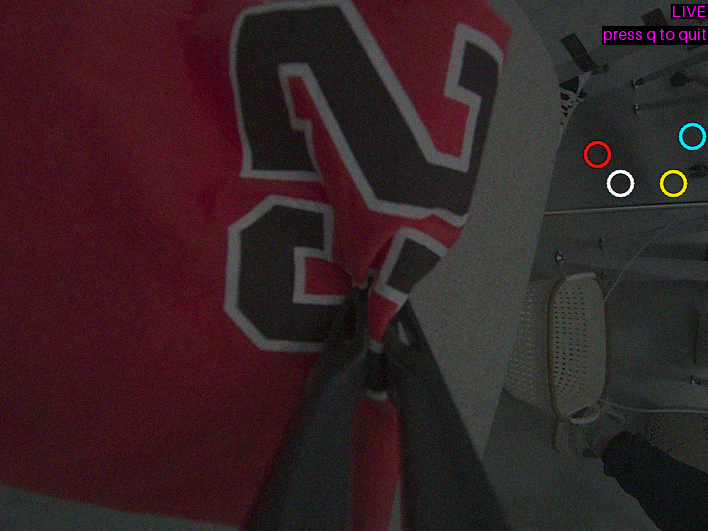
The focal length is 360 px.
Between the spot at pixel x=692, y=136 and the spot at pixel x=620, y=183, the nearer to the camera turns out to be the spot at pixel x=620, y=183.
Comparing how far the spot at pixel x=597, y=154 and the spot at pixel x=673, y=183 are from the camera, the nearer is the spot at pixel x=597, y=154.
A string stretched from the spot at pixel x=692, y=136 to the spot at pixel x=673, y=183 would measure 1 foot.
